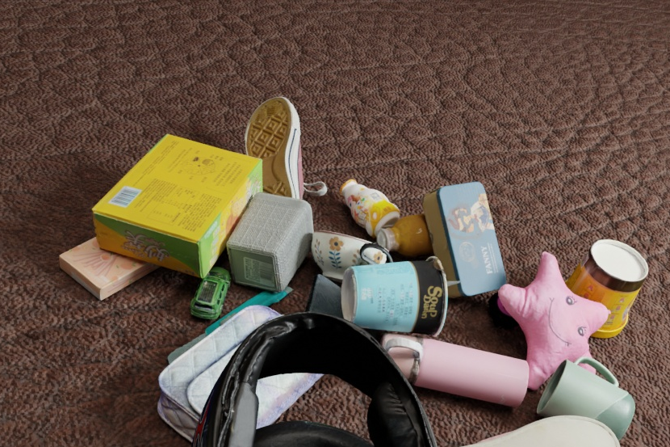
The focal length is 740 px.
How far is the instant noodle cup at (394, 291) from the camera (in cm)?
97.9
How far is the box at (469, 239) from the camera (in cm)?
112.5
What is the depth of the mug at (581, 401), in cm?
99.3
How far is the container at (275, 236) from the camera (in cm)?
105.2
